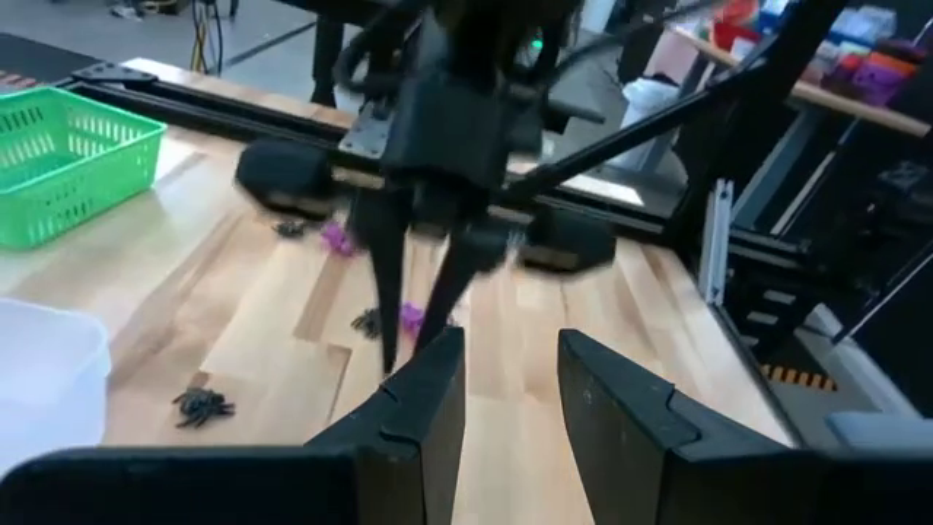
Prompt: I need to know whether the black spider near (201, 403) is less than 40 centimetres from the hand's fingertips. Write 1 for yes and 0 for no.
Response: 1

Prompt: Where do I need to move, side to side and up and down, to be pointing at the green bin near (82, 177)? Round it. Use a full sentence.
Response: Depth aside, aligning with the green bin near (82, 177) needs a move of 29 centimetres to the left and 0 centimetres up.

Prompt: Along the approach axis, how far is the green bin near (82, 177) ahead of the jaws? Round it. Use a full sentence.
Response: Along the gripper's pointing direction, the green bin near (82, 177) lies ahead of the fingertips by 24 centimetres.

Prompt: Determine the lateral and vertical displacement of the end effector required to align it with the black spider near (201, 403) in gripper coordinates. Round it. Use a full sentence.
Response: The sideways and vertical offset from the gripper's axis to the black spider near (201, 403) is 17 centimetres to the left and 11 centimetres down.

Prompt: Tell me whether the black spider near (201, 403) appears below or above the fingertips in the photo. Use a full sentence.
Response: In the photo, the black spider near (201, 403) is below the fingertips.

